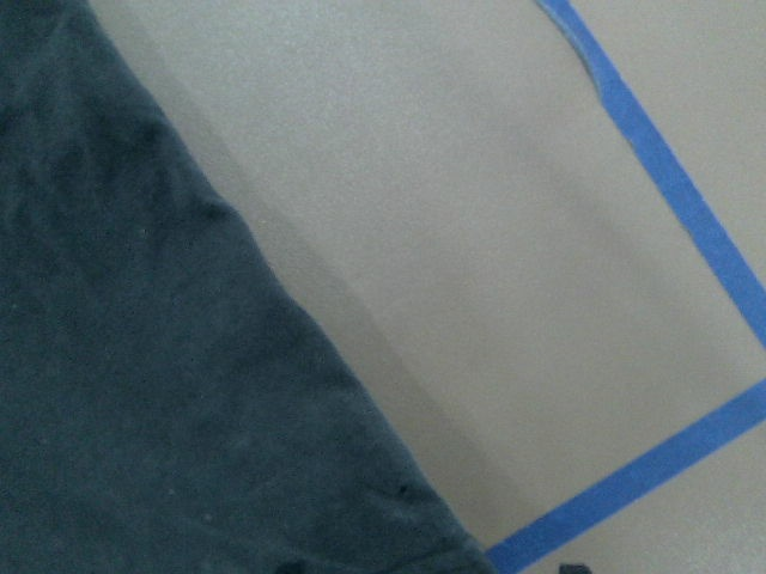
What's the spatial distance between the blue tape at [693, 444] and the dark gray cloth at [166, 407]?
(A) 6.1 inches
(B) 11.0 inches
A

